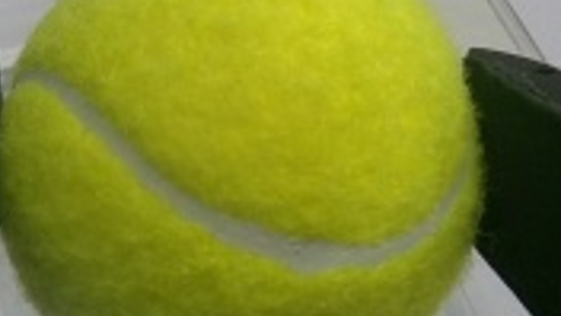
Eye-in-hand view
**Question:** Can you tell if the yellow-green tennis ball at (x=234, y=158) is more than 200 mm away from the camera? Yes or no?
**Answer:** no

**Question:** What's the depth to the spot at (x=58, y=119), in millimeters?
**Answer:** 88 mm

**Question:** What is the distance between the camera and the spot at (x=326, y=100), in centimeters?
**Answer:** 8.5 cm

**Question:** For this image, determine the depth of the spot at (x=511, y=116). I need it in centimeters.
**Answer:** 10.0 cm

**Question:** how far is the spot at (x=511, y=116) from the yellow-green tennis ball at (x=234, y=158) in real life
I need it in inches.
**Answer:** 1.6 in

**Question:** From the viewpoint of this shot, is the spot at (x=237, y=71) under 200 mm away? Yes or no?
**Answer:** yes

